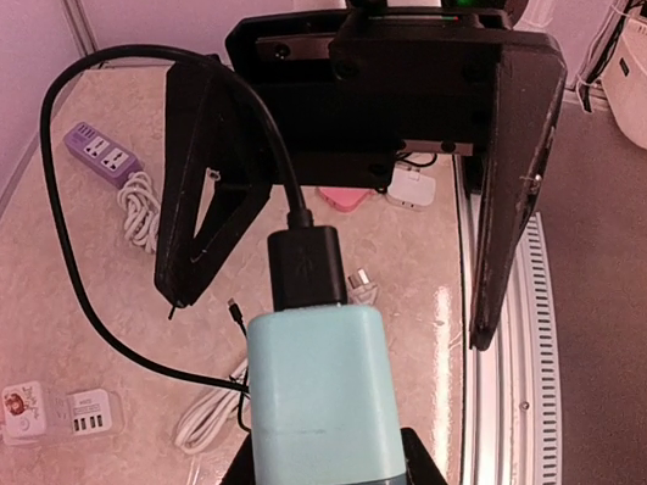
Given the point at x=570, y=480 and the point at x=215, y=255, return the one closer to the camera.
The point at x=215, y=255
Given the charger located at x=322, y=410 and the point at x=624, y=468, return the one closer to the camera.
The charger located at x=322, y=410
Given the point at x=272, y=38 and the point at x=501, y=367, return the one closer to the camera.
The point at x=272, y=38
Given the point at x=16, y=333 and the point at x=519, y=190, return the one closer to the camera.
The point at x=519, y=190
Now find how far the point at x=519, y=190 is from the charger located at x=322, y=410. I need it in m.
0.068 m
